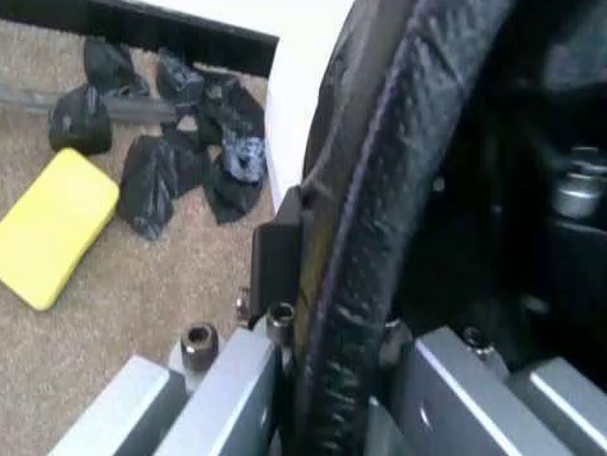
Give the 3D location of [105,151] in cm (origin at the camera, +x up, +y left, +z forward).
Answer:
(6.2, 21.5, 43.4)

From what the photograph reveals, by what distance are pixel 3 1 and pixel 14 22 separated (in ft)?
0.068

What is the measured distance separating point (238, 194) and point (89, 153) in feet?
0.543

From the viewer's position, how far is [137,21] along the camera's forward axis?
469 mm

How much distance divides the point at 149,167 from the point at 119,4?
149 mm

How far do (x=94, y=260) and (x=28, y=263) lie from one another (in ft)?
0.195

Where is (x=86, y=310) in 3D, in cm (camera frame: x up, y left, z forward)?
(-5.9, 20.6, 38.0)

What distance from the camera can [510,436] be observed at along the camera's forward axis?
2.73 inches

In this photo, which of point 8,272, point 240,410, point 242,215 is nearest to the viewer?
point 240,410

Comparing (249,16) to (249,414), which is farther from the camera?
(249,16)

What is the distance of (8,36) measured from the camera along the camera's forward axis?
440 mm

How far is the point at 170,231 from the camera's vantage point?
1.437 ft

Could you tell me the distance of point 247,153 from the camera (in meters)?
0.502

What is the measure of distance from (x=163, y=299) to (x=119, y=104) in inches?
6.71

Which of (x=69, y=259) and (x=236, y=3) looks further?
(x=236, y=3)

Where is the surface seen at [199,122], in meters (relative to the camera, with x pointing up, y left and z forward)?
(0.095, 0.126, 0.490)

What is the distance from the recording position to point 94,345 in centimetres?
37.3

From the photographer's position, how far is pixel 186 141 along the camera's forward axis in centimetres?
47.4

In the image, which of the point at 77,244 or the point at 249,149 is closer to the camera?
the point at 77,244

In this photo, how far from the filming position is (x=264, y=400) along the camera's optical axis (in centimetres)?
8.2

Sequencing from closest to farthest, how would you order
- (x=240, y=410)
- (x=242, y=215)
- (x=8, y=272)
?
(x=240, y=410) < (x=8, y=272) < (x=242, y=215)

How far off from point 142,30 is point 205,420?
0.490 metres

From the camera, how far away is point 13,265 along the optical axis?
13.58 inches
